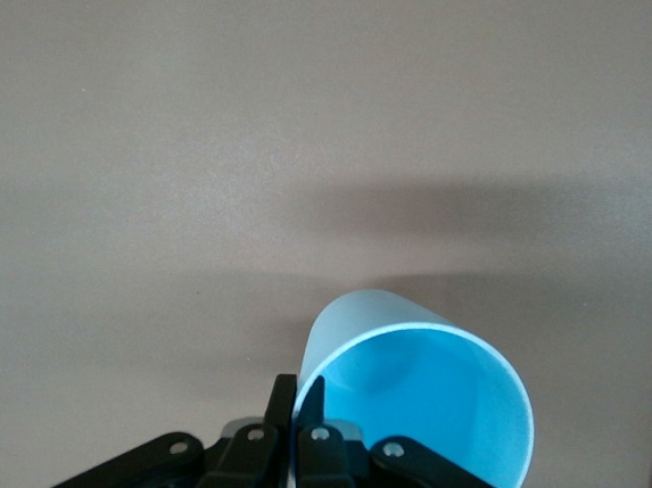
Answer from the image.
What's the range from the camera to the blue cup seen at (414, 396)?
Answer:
208mm
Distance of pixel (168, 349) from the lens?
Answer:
262mm
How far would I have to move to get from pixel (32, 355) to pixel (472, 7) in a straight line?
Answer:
326mm
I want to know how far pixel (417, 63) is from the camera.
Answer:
238mm
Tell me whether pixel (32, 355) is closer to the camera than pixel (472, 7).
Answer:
No
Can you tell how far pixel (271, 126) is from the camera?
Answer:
247mm
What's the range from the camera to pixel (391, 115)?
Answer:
241mm
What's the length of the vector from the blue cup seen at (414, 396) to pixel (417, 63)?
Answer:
173mm
